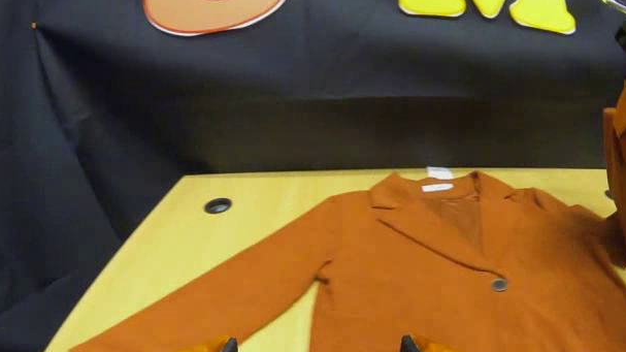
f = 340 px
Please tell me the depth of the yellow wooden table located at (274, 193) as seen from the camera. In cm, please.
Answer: 60.6 cm
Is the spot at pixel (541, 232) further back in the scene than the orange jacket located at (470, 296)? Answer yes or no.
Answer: yes
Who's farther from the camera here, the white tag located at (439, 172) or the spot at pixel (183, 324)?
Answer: the white tag located at (439, 172)
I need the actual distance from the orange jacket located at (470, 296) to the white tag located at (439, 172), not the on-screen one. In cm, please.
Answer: 33.8 cm
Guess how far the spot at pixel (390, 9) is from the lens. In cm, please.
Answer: 47.2 cm
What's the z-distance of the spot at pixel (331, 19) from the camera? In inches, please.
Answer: 19.3 in
